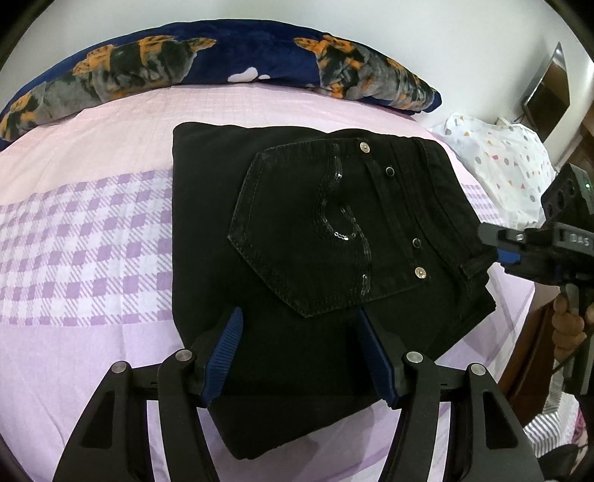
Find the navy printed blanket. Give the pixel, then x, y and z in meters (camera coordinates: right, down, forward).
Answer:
(222,61), at (-0.114, -0.278, 0.265)

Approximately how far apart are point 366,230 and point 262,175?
0.254 feet

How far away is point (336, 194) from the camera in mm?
154

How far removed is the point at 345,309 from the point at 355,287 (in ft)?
0.051

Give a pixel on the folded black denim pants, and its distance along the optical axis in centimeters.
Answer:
[298, 227], 13.9 centimeters

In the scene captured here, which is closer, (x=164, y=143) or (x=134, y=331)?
(x=134, y=331)

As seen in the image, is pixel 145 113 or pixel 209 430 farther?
pixel 145 113

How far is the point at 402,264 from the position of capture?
0.150 metres

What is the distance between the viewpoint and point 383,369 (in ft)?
0.229

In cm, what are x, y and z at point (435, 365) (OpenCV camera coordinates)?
(4.8, 4.3, 6.2)

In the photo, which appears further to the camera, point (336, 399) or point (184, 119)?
point (184, 119)

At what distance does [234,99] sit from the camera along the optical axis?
11.41 inches

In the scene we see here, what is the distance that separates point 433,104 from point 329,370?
2.229ft

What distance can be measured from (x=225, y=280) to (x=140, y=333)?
0.208ft

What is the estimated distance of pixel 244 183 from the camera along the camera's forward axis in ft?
0.454

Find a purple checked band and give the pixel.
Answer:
[89,235]

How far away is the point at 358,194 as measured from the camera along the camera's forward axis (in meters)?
0.160

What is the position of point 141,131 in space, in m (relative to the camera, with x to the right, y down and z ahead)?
(-0.180, -0.128, 0.202)

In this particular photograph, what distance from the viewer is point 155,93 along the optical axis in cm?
25.4

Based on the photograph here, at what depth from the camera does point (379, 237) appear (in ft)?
0.502
